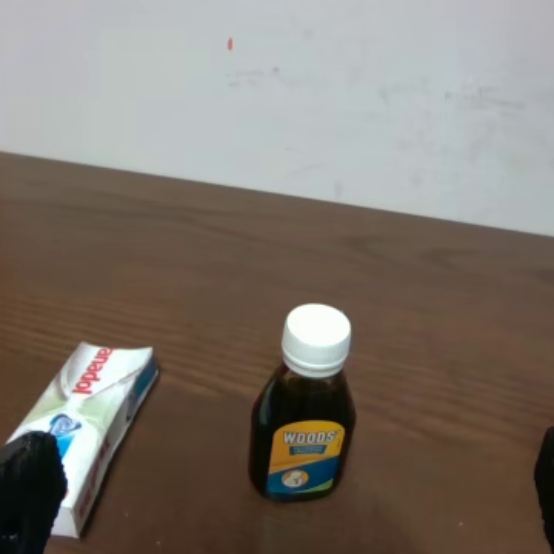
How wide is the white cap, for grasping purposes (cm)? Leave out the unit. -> 2.8
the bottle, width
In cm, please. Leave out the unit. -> 4.7
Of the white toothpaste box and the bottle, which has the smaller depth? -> bottle
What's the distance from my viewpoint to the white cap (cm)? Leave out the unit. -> 22.1
